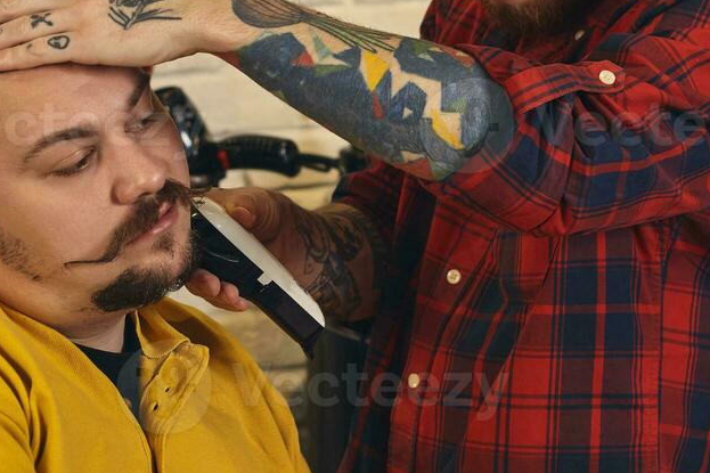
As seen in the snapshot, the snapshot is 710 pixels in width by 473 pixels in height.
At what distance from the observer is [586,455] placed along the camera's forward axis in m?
1.65

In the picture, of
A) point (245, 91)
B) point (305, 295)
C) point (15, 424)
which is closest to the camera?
point (15, 424)

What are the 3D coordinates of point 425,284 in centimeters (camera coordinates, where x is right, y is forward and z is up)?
(8, 178, -5)

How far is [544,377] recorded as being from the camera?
1651 mm

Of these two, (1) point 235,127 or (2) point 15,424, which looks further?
(1) point 235,127

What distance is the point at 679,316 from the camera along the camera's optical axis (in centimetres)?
168

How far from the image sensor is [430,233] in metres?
1.80

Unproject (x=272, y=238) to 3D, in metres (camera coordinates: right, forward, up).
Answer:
(-0.09, 1.81, 0.00)

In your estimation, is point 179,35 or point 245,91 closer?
point 179,35

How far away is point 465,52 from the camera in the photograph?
1.50 metres

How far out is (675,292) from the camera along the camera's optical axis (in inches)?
66.2

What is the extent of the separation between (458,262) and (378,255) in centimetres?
17

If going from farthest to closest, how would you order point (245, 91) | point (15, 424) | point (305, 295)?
point (245, 91) > point (305, 295) > point (15, 424)

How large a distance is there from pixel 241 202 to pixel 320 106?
15.6 inches

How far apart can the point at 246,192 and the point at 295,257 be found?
93 millimetres

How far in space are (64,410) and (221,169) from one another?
721 mm

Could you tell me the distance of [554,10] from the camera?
5.51 feet

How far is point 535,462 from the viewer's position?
5.44 feet

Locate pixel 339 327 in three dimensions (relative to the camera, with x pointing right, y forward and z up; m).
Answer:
(-0.02, 2.18, -0.12)

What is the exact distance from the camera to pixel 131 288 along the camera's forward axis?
1.54 meters

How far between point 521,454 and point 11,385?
20.7 inches

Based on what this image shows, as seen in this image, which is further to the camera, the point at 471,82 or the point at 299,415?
the point at 299,415

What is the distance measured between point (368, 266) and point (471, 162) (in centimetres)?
46
